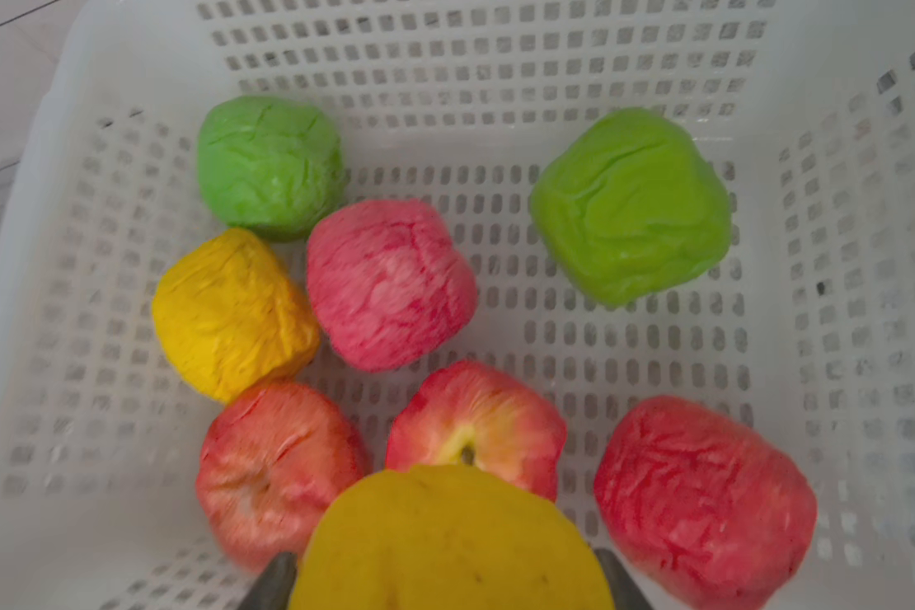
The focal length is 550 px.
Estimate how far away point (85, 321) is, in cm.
24.1
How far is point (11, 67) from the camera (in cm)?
32.3
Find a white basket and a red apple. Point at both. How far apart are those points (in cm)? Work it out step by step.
White basket: pixel (888, 326), depth ≈ 20.0 cm
Red apple: pixel (476, 419), depth ≈ 20.8 cm
Difference across the image ≈ 15.2 cm
Depth difference = 20.8 - 20.0 = 0.8 cm
Total distance = sqrt(difference across the image^2 + depth difference^2) = sqrt(15.2^2 + 0.8^2) = 15.2 cm
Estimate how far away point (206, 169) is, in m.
0.27
